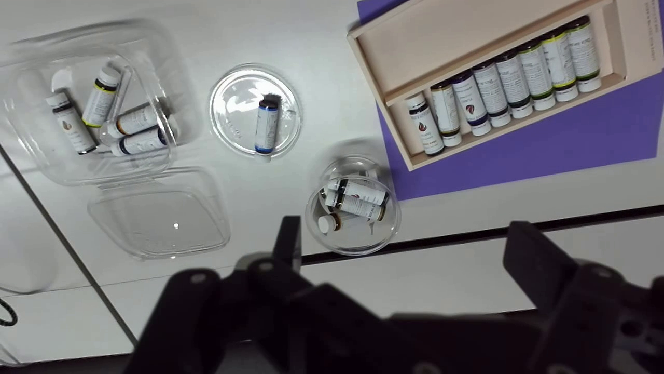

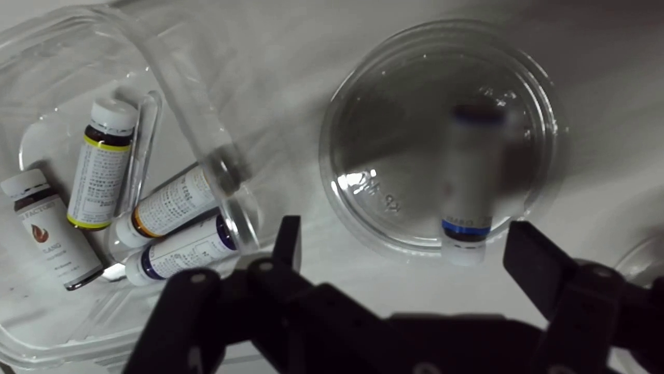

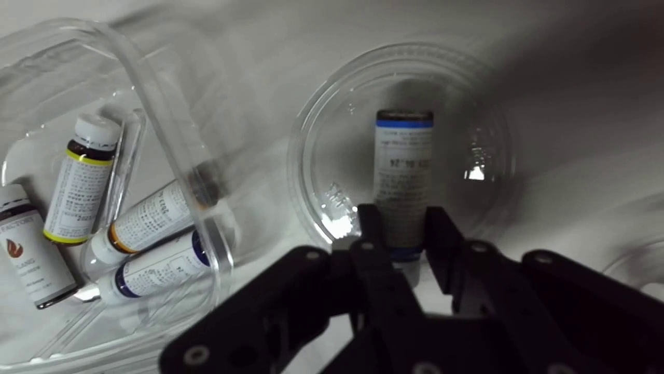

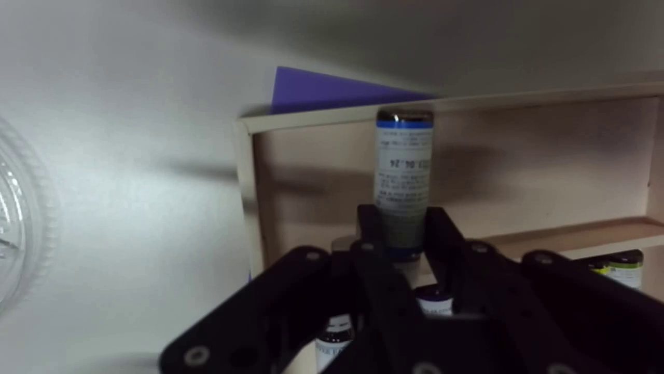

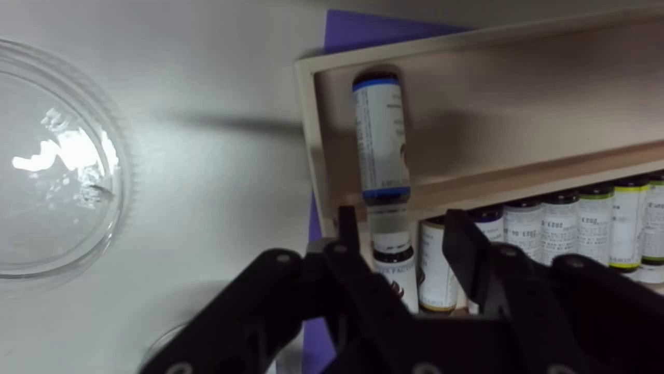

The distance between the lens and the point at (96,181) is 198 mm.
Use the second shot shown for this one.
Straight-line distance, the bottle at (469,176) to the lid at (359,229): 73 mm.
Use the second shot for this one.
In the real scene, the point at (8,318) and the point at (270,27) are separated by 295 mm, point to point.
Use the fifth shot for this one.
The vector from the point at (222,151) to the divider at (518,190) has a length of 169 mm.
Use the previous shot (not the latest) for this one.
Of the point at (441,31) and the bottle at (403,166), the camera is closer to the bottle at (403,166).
